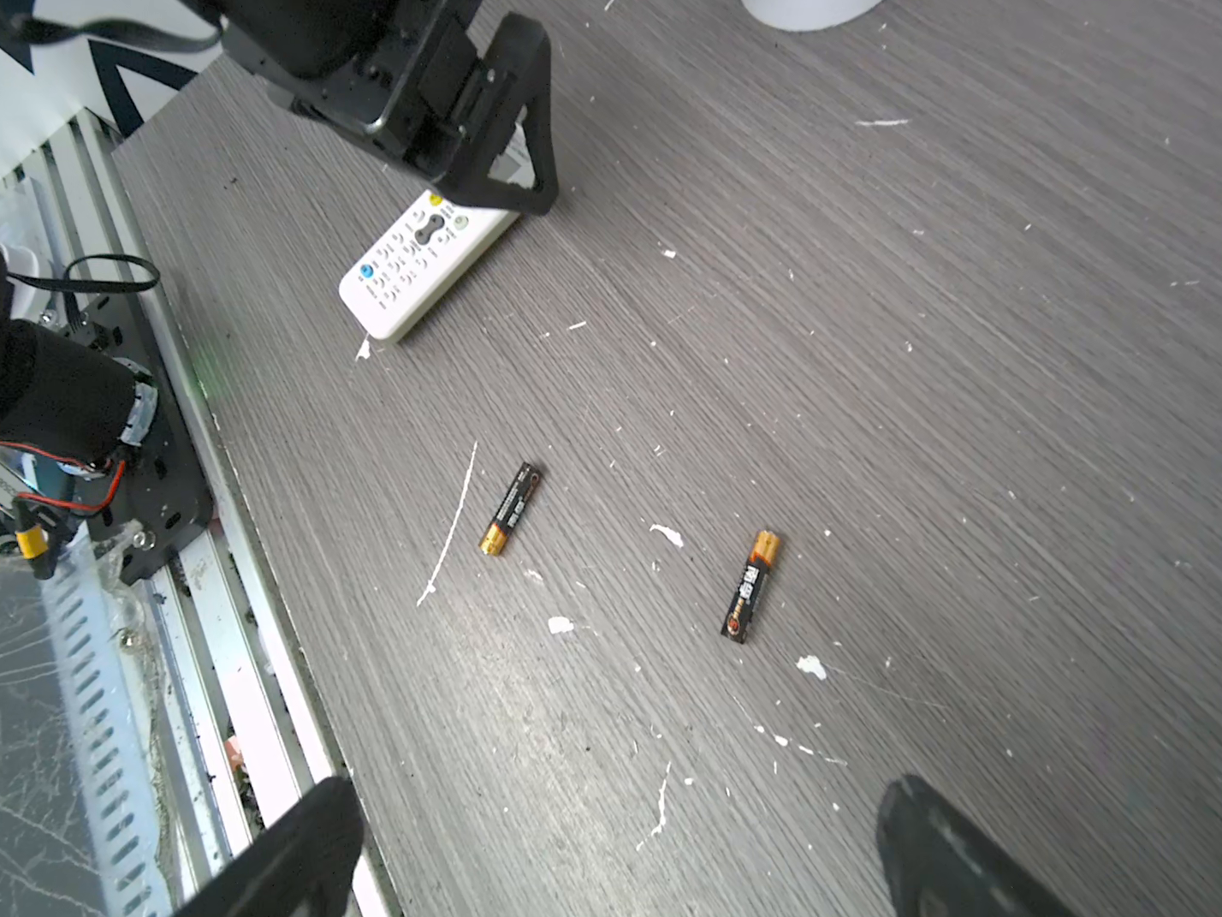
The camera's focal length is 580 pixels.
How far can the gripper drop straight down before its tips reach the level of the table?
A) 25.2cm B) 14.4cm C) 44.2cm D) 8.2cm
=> B) 14.4cm
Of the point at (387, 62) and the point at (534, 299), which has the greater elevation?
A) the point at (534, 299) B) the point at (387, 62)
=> B) the point at (387, 62)
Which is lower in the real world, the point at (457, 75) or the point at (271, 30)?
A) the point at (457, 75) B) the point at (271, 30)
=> A) the point at (457, 75)
